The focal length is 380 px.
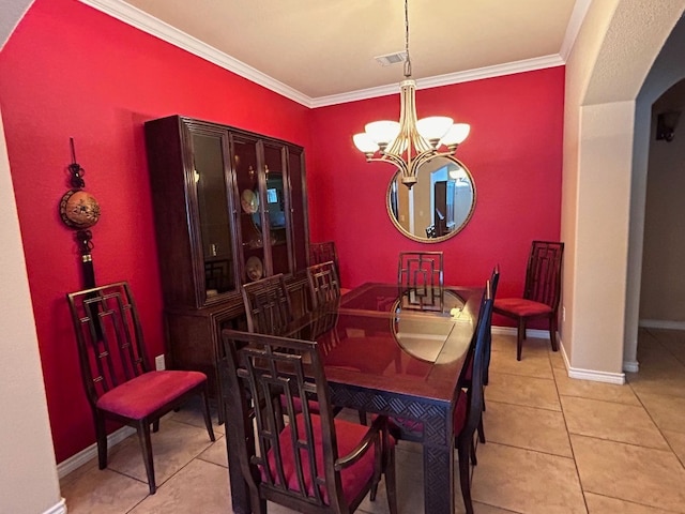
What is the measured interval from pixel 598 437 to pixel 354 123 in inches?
141

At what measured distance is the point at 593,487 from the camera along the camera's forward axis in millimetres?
1862

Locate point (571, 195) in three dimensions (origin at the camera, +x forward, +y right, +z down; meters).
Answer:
(3.10, 1.84, -0.50)

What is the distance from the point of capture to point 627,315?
119 inches

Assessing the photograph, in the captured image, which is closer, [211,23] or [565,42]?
[211,23]

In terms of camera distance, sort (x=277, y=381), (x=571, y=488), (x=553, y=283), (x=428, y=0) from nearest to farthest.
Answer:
(x=277, y=381)
(x=571, y=488)
(x=428, y=0)
(x=553, y=283)

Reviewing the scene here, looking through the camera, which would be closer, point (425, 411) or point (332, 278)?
point (425, 411)

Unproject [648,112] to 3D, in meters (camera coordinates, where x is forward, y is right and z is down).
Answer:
(2.82, 2.24, -1.05)

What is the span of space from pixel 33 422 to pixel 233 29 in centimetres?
261

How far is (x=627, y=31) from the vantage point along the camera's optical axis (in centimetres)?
197

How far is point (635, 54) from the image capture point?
2.13 m

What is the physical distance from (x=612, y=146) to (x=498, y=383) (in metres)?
1.89

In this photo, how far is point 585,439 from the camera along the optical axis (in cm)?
224

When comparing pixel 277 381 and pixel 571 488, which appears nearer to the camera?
pixel 277 381

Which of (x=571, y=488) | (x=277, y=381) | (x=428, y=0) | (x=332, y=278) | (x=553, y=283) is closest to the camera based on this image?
(x=277, y=381)

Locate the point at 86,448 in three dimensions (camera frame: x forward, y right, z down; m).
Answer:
(2.23, -1.49, 1.11)

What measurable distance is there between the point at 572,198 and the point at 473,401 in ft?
7.15

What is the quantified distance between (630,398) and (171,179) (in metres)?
3.43

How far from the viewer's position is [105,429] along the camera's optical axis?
2143mm

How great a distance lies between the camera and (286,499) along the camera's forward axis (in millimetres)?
1381

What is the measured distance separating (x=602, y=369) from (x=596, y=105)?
1.93 metres

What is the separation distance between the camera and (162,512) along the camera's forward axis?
1.82m

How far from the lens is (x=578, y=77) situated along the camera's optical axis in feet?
9.27
